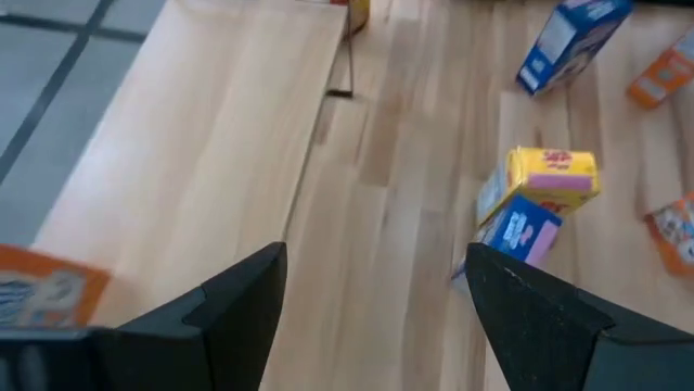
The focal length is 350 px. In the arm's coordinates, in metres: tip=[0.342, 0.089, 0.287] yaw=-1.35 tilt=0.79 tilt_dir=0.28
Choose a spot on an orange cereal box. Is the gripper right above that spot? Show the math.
Orange cereal box: at (670, 221)
Going straight down, the gripper lands at: (378, 333)
Gap right in the picture ≈ 0.325 m
Gap up in the picture ≈ 0.110 m
Picture right, in the arm's axes = (cos(yaw), sin(yaw)) = (cos(-1.35), sin(-1.35)) = (0.219, -0.976)
Picture up, in the arm's axes = (-sin(yaw), cos(yaw)) = (0.976, 0.219)
Move = gap right * picture right + gap up * picture up = 0.325 * (0.219, -0.976) + 0.110 * (0.976, 0.219) = (0.179, -0.293) m
Goal = tip + move = (0.342, 0.089) + (0.179, -0.293) = (0.521, -0.204) m
Distance to move = sqrt(0.179^2 + (-0.293)^2) = 0.343 m
Lined up (within 0.02 m)? 0.343 >= 0.02, so no
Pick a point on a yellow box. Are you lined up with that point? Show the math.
Yellow box: at (550, 175)
Going straight down, the gripper lands at: (378, 333)
Gap right in the picture ≈ 0.155 m
Gap up in the picture ≈ 0.118 m
Picture right, in the arm's axes = (cos(yaw), sin(yaw)) = (cos(-1.35), sin(-1.35)) = (0.219, -0.976)
Picture up, in the arm's axes = (-sin(yaw), cos(yaw)) = (0.976, 0.219)
Move = gap right * picture right + gap up * picture up = 0.155 * (0.219, -0.976) + 0.118 * (0.976, 0.219) = (0.149, -0.125) m
Goal = tip + move = (0.342, 0.089) + (0.149, -0.125) = (0.491, -0.036) m
Distance to move = sqrt(0.149^2 + (-0.125)^2) = 0.194 m
Lined up (within 0.02 m)? 0.194 >= 0.02, so no
